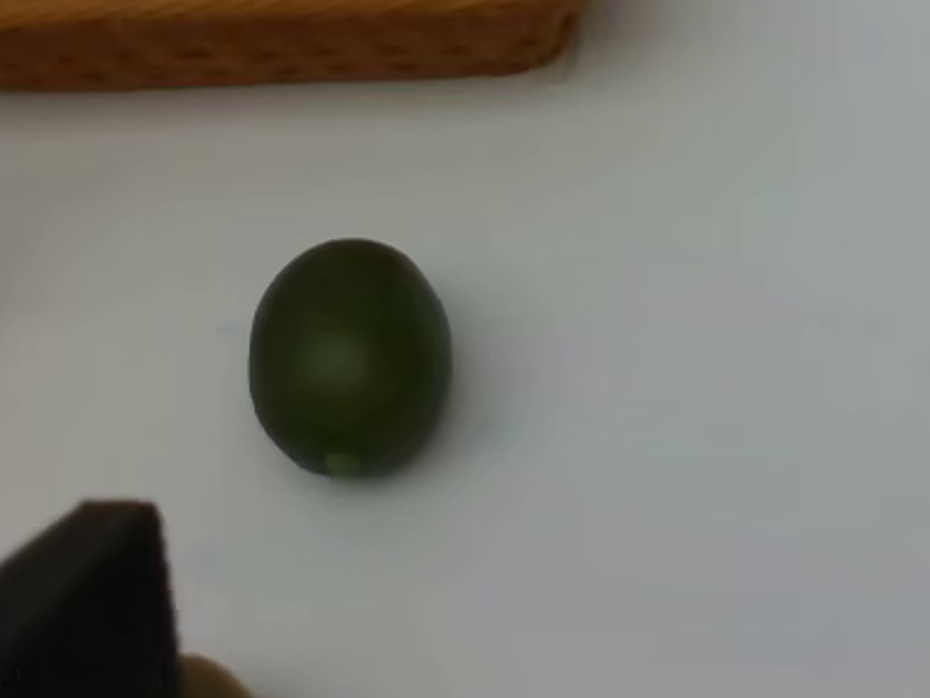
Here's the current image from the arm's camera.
Is the avocado located on the left relative to the gripper in this image? -> yep
If the end effector travels 400 mm straight along where it's pointed, does it stop short of the avocado? -> nope
